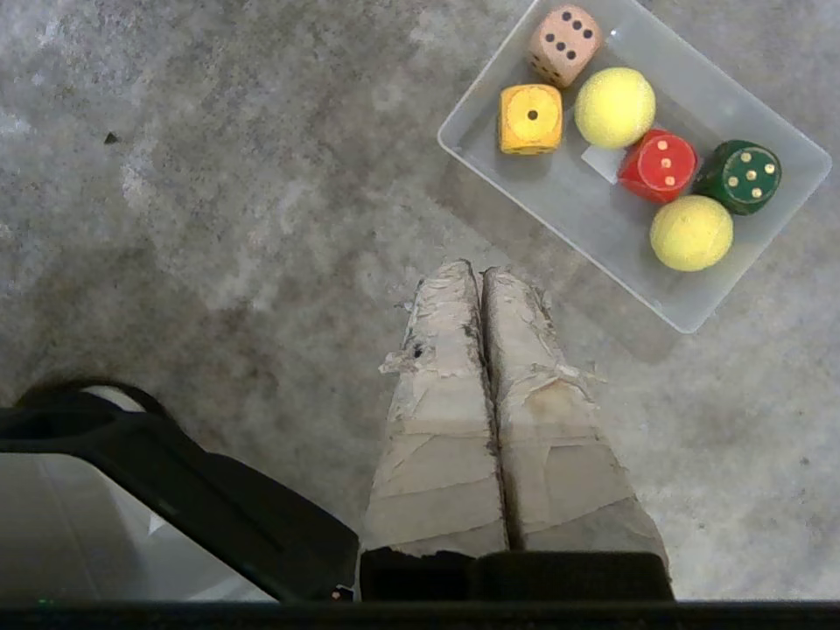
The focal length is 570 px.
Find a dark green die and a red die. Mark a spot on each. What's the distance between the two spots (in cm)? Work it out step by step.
Dark green die: at (739, 177), depth ≈ 46.3 cm
Red die: at (658, 165), depth ≈ 46.5 cm
Offset across the image ≈ 6.8 cm
Depth offset = 46.5 − 46.3 = 0.2 cm
Straight-line distance = √(offset across the image² + depth offset²) = √(6.8² + 0.2²) = 6.8 cm
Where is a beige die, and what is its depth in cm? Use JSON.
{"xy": [563, 44], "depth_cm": 45.9}
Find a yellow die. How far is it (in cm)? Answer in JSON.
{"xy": [529, 118], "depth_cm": 46.7}
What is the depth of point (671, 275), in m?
0.523
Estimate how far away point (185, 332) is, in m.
0.558
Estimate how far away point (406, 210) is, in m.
0.532
